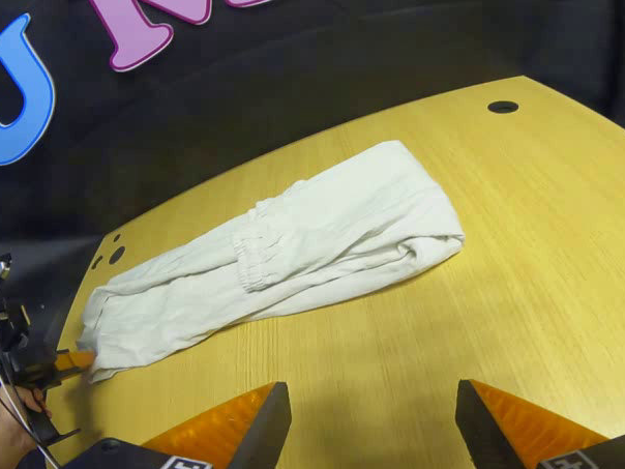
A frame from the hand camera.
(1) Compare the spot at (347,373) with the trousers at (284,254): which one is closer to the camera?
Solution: spot at (347,373)
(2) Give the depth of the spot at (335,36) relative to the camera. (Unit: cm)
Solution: 46.1
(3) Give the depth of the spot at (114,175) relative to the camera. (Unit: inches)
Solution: 24.8
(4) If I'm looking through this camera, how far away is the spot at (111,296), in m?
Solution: 0.576
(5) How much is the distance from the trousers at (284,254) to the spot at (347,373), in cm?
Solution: 17.0
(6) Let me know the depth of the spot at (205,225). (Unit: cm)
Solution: 59.2
